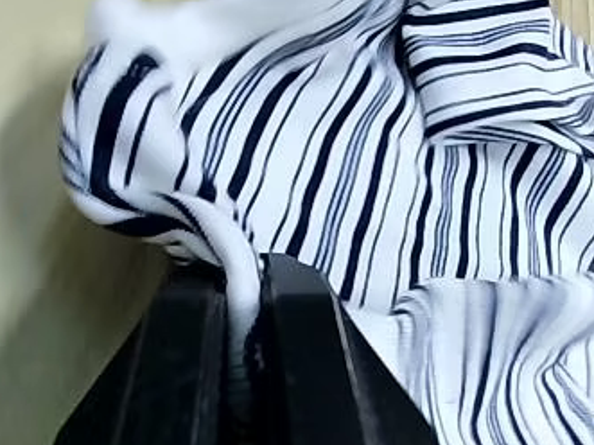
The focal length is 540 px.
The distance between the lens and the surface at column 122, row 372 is 2.7 in.
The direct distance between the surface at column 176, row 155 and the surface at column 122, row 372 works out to 1.9 in.
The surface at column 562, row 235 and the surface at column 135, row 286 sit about 5.6 in from each other.
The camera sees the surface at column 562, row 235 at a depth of 7.2 in.
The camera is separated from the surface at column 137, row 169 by 3.9 in.
